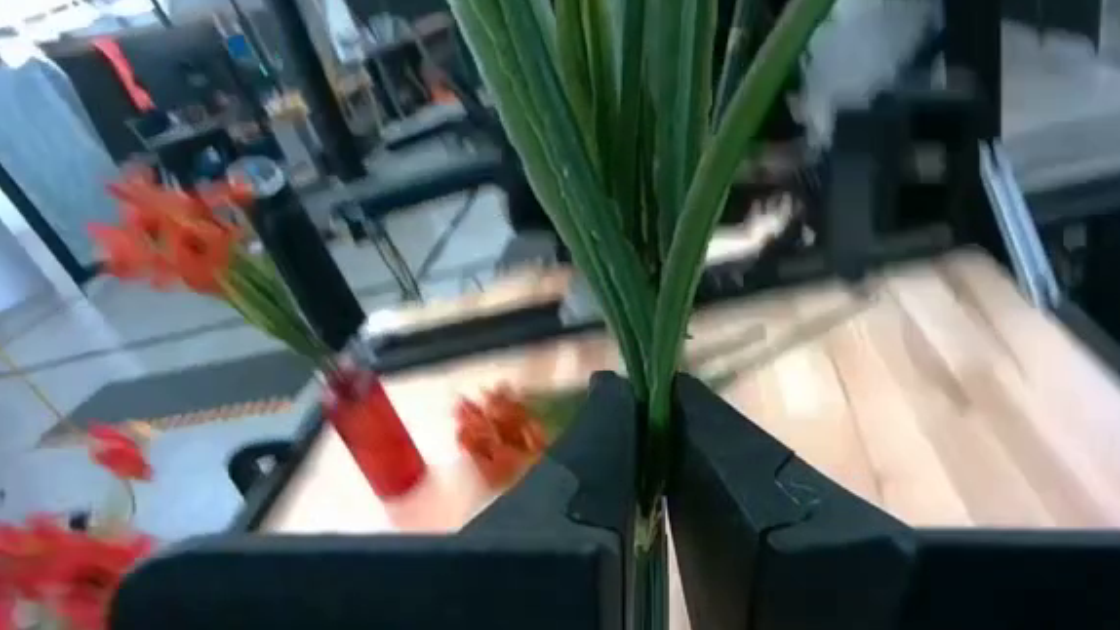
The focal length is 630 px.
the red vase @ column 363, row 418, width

0.050m

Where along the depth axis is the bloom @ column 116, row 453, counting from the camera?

0.305m

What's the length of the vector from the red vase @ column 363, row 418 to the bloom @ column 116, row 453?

0.239m

